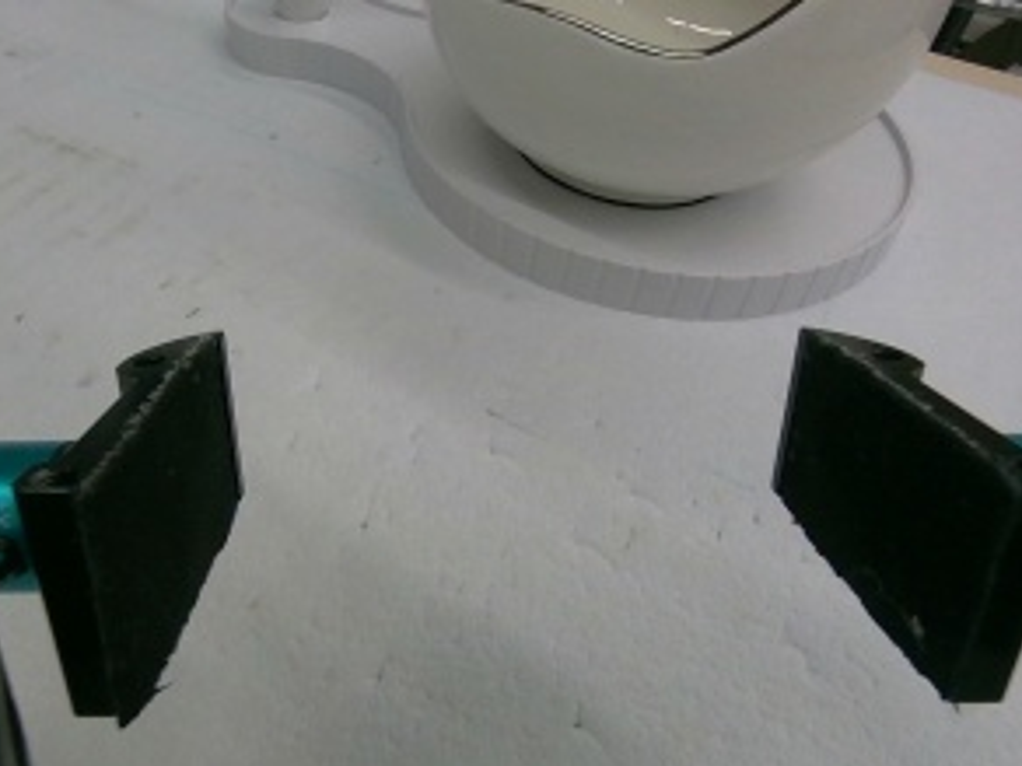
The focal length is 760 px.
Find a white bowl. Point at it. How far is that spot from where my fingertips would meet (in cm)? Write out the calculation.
Where the fingertips would meet: pixel (506, 463), depth ≈ 11.2 cm
White bowl: pixel (666, 99), depth ≈ 16.9 cm
Ahead = object depth - fingertip depth = 16.9 - 11.2 = 5.7 cm
Right of the fingertips ≈ 4.0 cm
Down from the fingertips ≈ -7.8 cm
Straight-line distance = √(ahead² + right² + down²) = √(5.7² + 4.0² + (-7.8)²) = 10.5 cm
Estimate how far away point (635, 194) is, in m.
0.21
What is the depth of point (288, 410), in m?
0.18
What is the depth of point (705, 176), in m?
0.19
